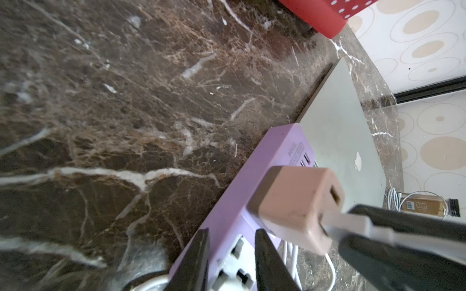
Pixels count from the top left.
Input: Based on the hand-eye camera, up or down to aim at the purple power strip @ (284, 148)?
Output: Up.
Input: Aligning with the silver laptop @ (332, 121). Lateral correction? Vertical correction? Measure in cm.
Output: Right by 15.6 cm and up by 0.6 cm.
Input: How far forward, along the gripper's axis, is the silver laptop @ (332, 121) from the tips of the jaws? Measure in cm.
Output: Approx. 17.6 cm.
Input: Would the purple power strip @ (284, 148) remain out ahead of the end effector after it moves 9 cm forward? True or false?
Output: False.
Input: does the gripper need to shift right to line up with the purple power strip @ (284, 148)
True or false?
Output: True.
